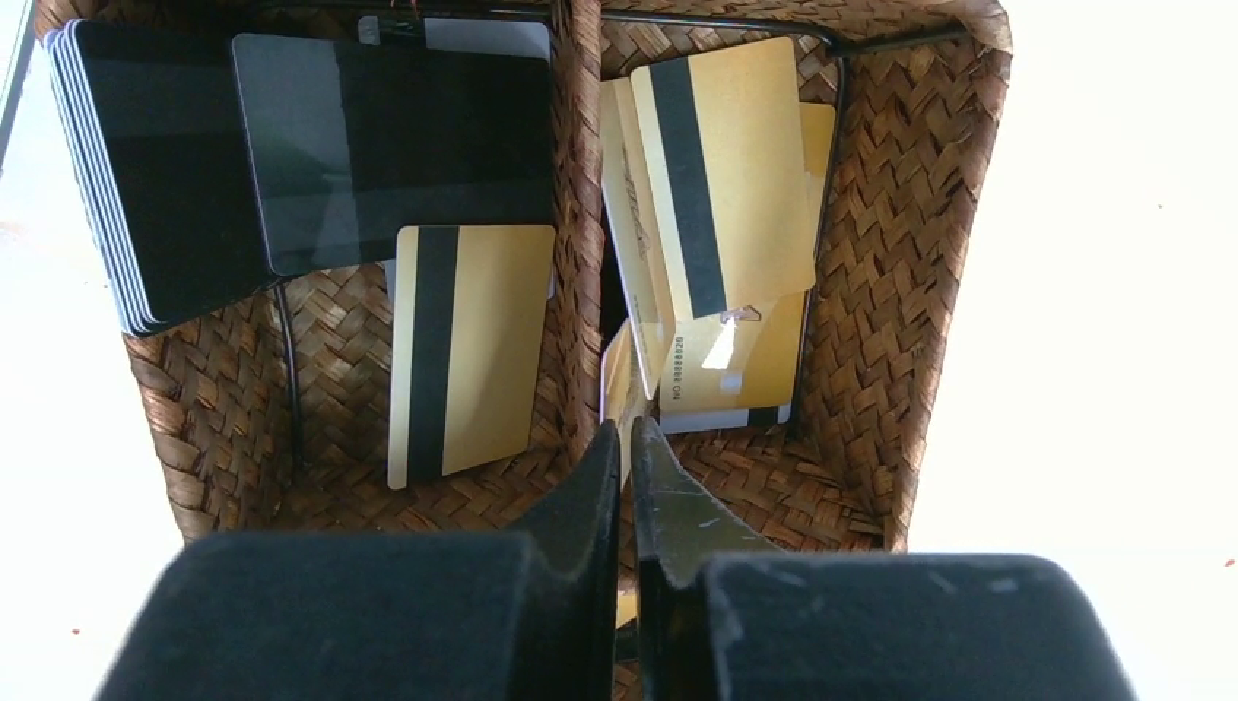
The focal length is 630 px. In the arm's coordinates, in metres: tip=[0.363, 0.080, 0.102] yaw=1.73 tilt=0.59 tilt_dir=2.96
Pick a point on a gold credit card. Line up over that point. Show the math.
Gold credit card: pixel (720, 95)
Where the gripper would land: (579, 333)
Offset right in the picture ≈ 0.046 m
Offset up in the picture ≈ 0.080 m
Picture right, in the arm's axes = (cos(yaw), sin(yaw)) = (cos(1.73), sin(1.73)) = (-0.159, 0.987)
Picture up, in the arm's axes = (-sin(yaw), cos(yaw)) = (-0.987, -0.159)
Move = offset right × picture right + offset up × picture up = 0.046 × (-0.159, 0.987) + 0.080 × (-0.987, -0.159) = (-0.086, 0.033) m
Goal = tip + move = (0.363, 0.080) + (-0.086, 0.033) = (0.277, 0.113) m
Distance to move = √((-0.086)² + 0.033²) = 0.092 m
Lined up before the move (within 0.02 m)? 0.092 ≥ 0.02, so no
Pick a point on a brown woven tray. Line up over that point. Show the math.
Brown woven tray: pixel (813, 478)
Where the gripper would land: (579, 333)
Offset right in the picture ≈ 0.079 m
Offset up in the picture ≈ -0.049 m
Picture right, in the arm's axes = (cos(yaw), sin(yaw)) = (cos(1.73), sin(1.73)) = (-0.159, 0.987)
Picture up, in the arm's axes = (-sin(yaw), cos(yaw)) = (-0.987, -0.159)
Move = offset right × picture right + offset up × picture up = 0.079 × (-0.159, 0.987) + (-0.049) × (-0.987, -0.159) = (0.036, 0.086) m
Goal = tip + move = (0.363, 0.080) + (0.036, 0.086) = (0.399, 0.166) m
Distance to move = √(0.036² + 0.086²) = 0.093 m
Lined up before the move (within 0.02 m)? 0.093 ≥ 0.02, so no
